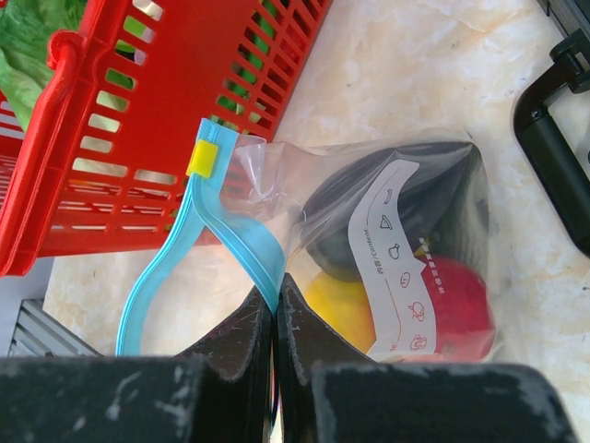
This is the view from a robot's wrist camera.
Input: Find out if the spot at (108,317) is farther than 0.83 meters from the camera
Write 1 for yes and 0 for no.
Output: 0
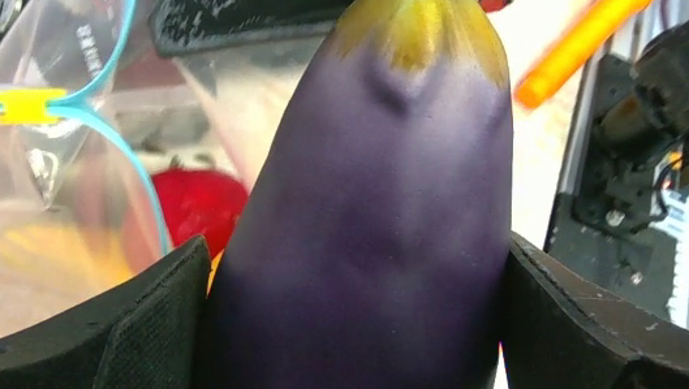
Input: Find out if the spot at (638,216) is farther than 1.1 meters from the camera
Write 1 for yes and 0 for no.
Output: 0
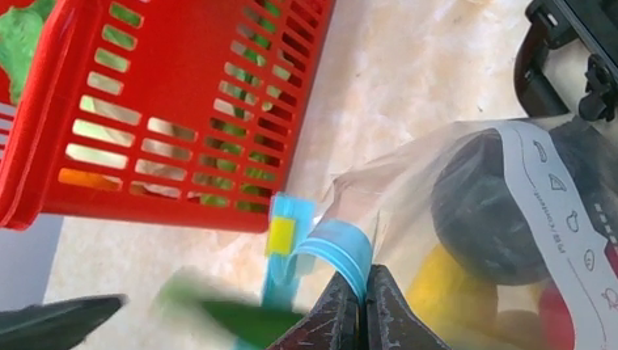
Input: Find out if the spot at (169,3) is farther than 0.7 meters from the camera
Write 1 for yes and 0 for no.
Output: 0
